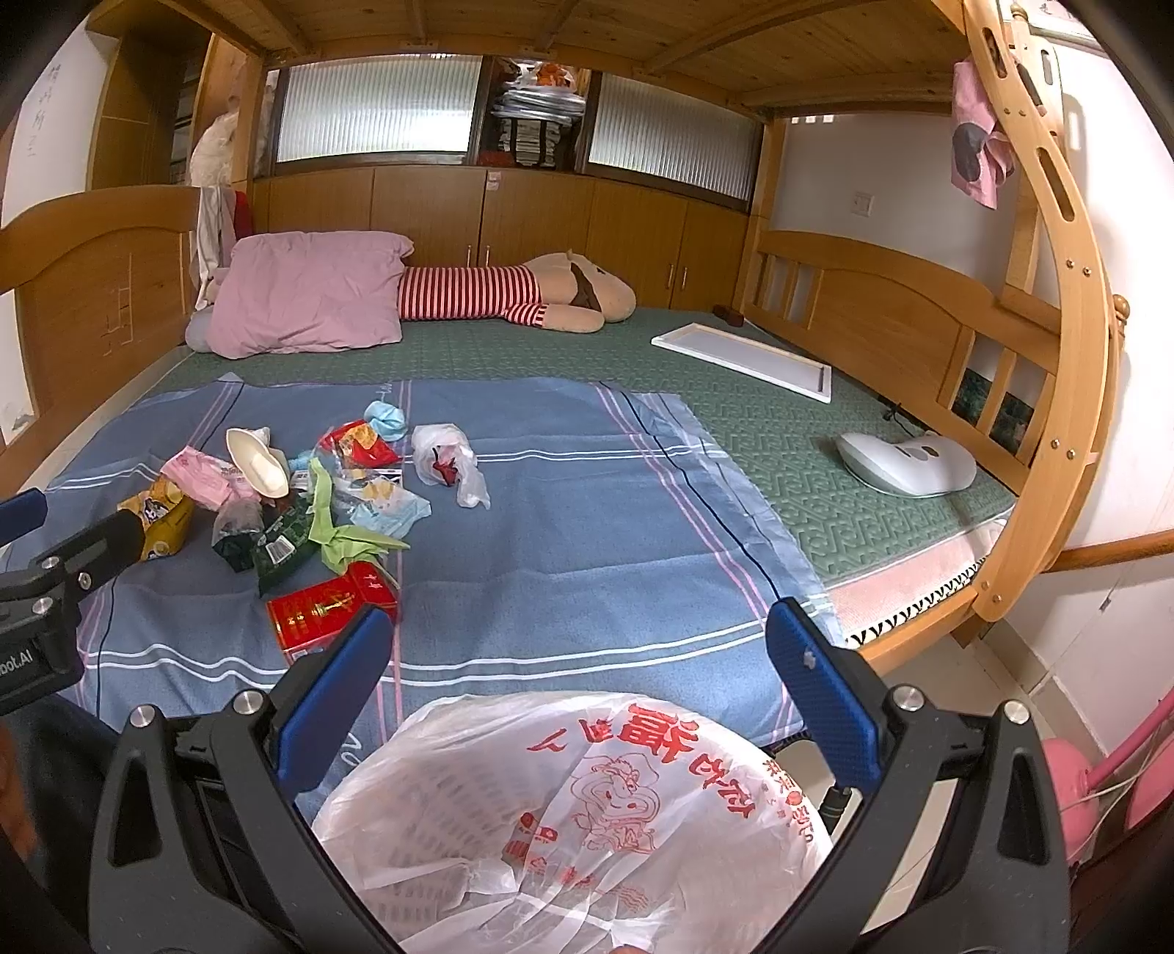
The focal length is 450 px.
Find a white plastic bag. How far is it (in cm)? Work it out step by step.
Location: (438, 445)
Edges: (421, 479), (476, 458)
Apparent size = √((476 - 421)² + (479 - 458)²) = 59 px
True size ≈ 6.8 cm
Distance from the camera = focal length × true size / apparent size = 450 × 6.8 / 59 = 51.9 cm
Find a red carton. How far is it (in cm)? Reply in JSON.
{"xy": [307, 617], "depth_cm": 29.3}
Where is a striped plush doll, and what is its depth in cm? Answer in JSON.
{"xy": [560, 293], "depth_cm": 119.2}
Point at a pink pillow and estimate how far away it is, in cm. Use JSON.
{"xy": [295, 289], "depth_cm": 85.2}
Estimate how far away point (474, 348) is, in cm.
96.8
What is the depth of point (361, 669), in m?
0.088
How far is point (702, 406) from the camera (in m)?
0.826
